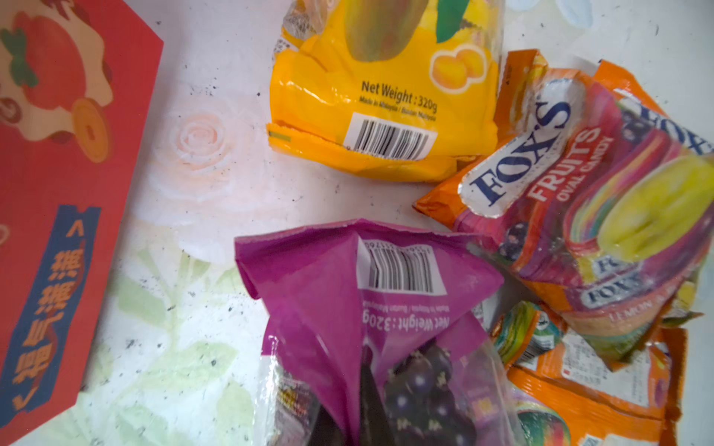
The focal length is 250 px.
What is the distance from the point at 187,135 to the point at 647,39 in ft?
1.261

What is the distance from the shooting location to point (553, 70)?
0.496 feet

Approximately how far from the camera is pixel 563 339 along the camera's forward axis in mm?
165

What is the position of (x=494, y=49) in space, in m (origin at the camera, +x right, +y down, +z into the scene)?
(0.081, -0.099, 0.141)

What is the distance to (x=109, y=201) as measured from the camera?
134mm

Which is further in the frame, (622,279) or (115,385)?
(115,385)

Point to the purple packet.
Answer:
[320, 286]

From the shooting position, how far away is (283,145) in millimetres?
140

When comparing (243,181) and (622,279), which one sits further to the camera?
(243,181)

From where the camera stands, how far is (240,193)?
0.559 feet

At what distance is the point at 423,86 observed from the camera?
123 mm

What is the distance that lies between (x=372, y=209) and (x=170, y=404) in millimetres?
178

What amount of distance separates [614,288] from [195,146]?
25.5 cm

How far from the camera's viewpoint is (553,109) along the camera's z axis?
15.2cm

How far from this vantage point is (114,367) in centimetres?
15.7

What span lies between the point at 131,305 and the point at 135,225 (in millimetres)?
48

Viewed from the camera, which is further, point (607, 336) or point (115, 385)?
point (115, 385)

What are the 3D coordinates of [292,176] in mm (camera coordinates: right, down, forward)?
(-41, -39, 176)
